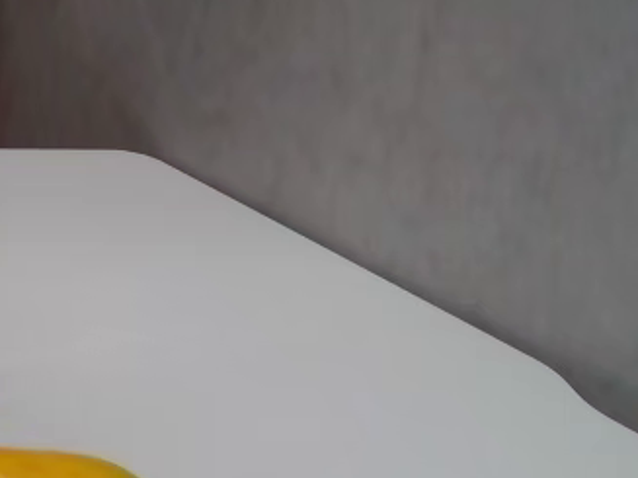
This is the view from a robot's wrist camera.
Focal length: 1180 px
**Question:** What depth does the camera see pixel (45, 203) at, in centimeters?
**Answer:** 79.4 cm

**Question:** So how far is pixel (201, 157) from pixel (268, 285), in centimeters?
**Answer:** 21.7 cm

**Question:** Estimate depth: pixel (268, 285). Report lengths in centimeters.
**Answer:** 73.9 cm

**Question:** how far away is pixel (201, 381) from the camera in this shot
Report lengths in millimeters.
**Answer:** 576 mm

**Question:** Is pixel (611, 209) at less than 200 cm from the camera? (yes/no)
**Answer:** Yes

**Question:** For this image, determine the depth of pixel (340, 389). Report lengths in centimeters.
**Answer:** 60.6 cm

